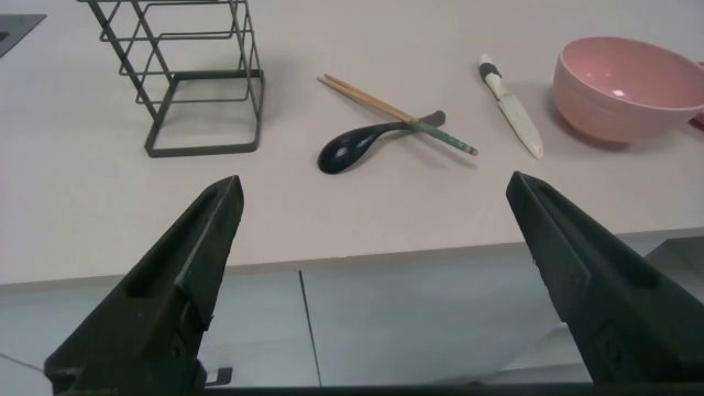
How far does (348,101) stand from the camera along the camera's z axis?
44.9 centimetres

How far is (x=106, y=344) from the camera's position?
6.7 centimetres

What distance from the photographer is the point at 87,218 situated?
32.4 centimetres

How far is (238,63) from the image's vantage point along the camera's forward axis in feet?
1.65

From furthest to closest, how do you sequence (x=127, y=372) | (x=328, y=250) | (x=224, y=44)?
(x=224, y=44) → (x=328, y=250) → (x=127, y=372)

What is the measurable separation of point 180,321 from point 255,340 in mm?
439

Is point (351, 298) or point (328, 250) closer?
point (328, 250)

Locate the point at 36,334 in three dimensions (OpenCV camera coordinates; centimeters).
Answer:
(-34.3, 14.4, 39.2)

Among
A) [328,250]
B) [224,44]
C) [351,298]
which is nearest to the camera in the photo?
[328,250]

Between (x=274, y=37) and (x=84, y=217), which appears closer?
(x=84, y=217)

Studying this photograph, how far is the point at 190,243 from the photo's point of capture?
3.70 inches

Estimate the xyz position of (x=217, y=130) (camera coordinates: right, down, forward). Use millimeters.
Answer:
(-149, -82, 402)

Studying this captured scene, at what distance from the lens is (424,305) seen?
44.5 cm

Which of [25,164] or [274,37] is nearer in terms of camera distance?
[25,164]

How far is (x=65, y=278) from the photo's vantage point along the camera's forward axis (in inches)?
11.24

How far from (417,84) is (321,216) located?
10.21 inches

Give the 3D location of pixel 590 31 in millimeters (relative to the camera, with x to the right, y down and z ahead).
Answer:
(428, -307, 637)

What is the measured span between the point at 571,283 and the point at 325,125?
1.156 ft

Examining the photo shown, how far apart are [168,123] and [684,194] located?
1.832 feet

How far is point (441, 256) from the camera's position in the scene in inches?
12.56

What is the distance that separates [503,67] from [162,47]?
1.639ft

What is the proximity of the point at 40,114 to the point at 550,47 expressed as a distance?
28.49 inches

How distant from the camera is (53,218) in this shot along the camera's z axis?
323 millimetres
